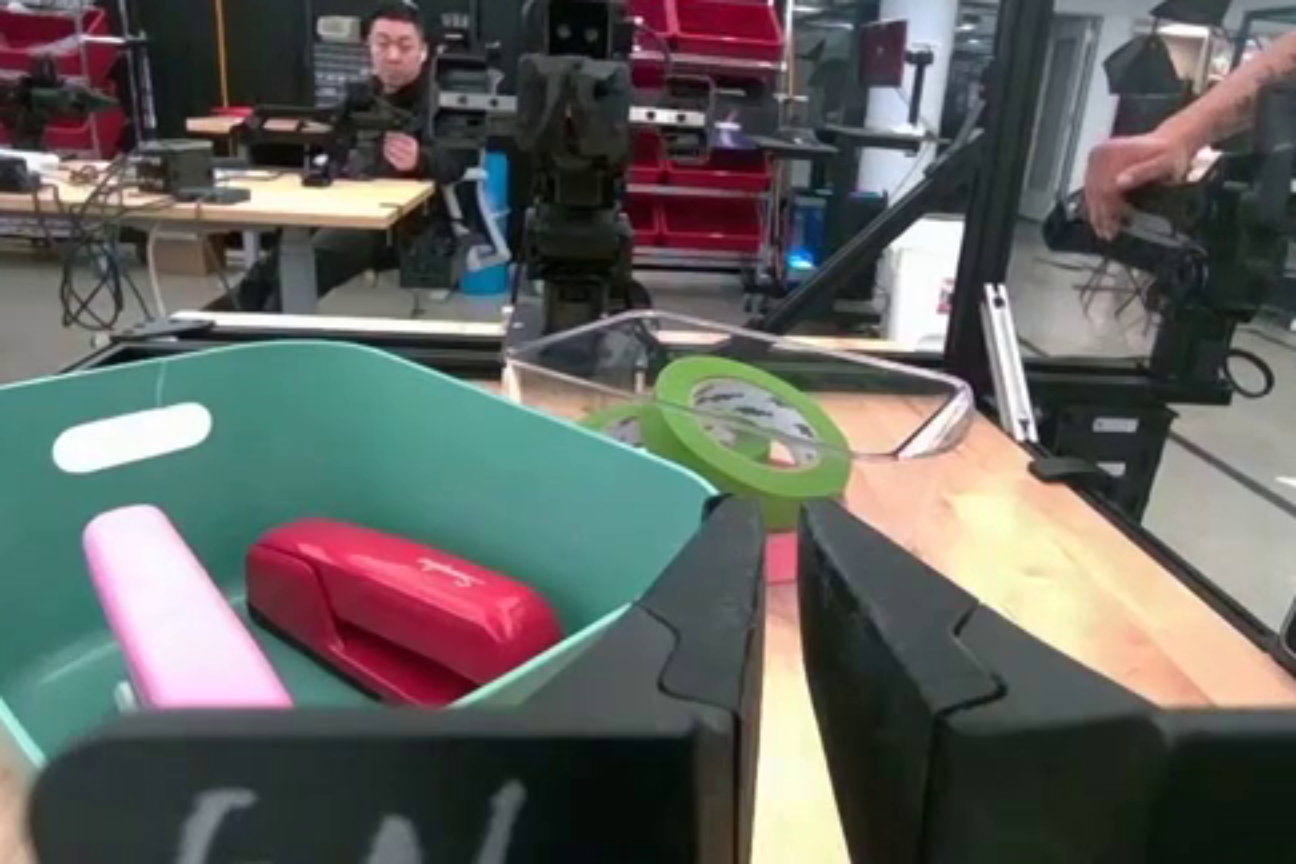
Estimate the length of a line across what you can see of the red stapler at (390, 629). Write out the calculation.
True size: about 6.2 cm
Endpoints: (368, 688), (423, 544)
Apparent size = sqrt((423 - 368)^2 + (688 - 544)^2) = 154 px
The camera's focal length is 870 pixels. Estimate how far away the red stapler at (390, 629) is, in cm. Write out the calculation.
Depth = focal length * true size / apparent size = 870 * 6.2 / 154 = 35.0 cm
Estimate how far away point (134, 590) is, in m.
0.28
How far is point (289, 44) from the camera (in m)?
4.80
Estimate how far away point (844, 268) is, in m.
0.75
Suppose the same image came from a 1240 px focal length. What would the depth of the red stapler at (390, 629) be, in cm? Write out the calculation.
Depth = focal length * true size / apparent size = 1240 * 6.2 / 154 = 49.9 cm
